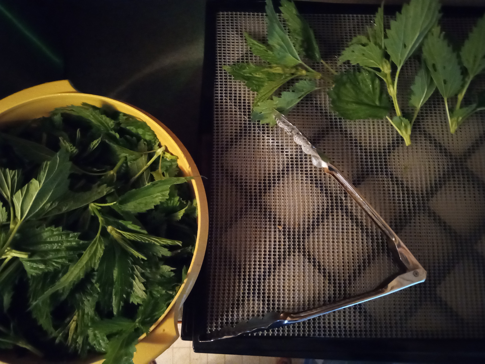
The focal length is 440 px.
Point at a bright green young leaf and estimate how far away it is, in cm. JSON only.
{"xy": [148, 194], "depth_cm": 43.6}
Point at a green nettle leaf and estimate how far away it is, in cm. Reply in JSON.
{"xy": [75, 200], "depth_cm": 43.4}
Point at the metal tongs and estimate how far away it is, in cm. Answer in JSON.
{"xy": [380, 291], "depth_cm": 47.4}
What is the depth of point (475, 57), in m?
0.516
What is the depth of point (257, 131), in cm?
55.6
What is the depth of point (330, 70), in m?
0.564
